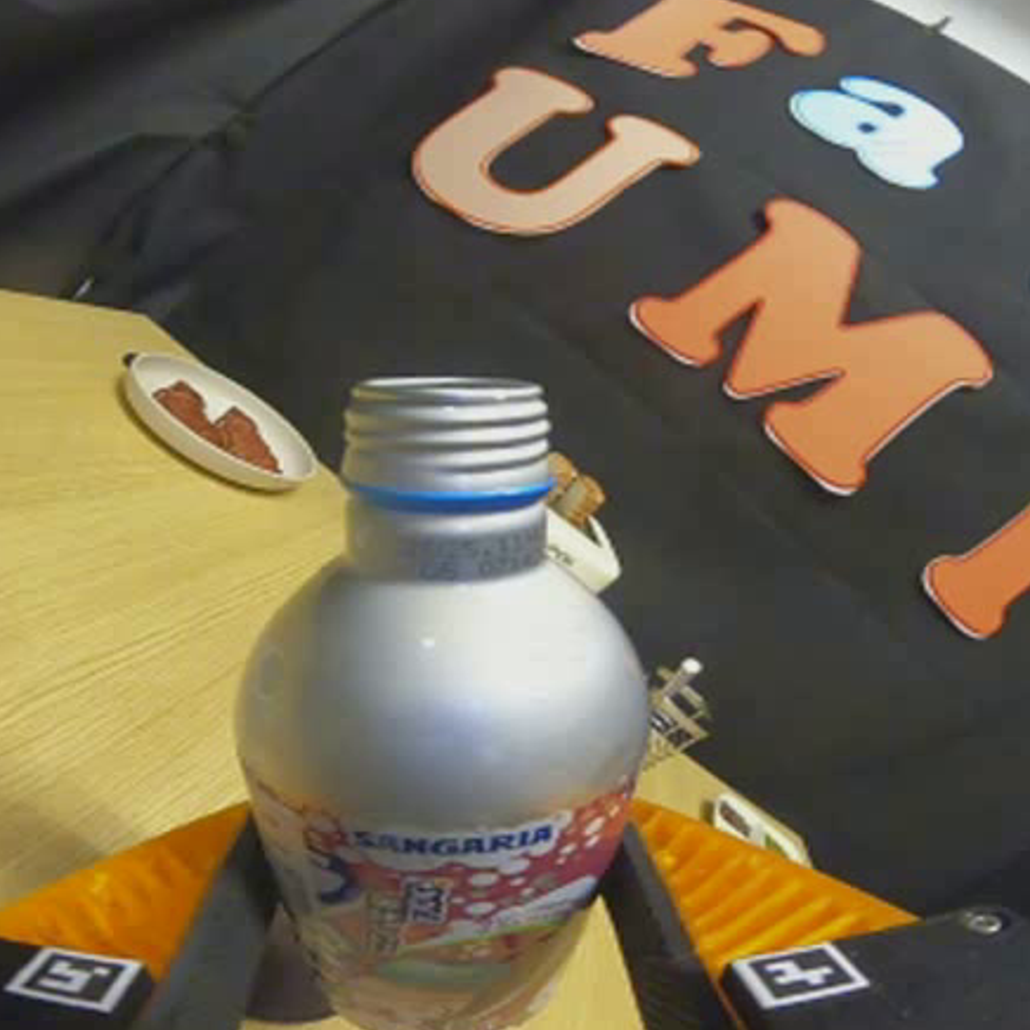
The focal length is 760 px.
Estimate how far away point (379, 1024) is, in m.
0.13
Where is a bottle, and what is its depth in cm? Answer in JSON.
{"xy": [445, 683], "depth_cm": 10.0}
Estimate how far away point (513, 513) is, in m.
0.11
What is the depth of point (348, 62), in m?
0.96
